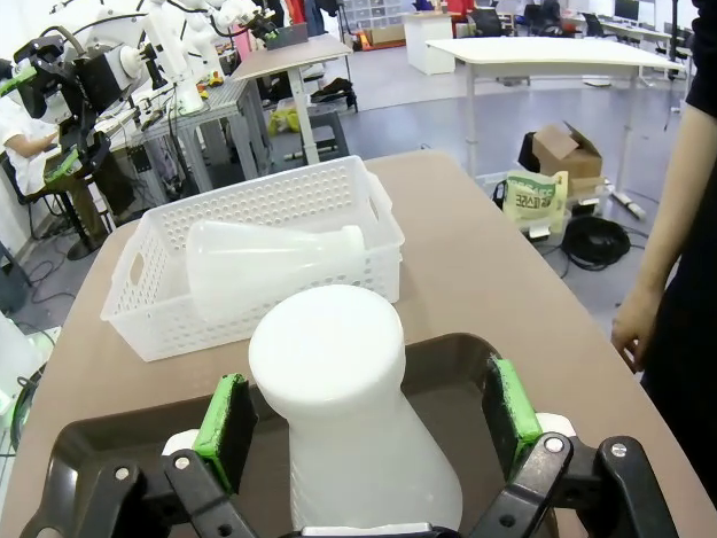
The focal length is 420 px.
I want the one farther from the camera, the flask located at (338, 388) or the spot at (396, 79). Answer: the spot at (396, 79)
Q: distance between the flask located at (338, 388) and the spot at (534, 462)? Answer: approximately 5cm
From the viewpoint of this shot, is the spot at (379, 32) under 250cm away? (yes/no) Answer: no
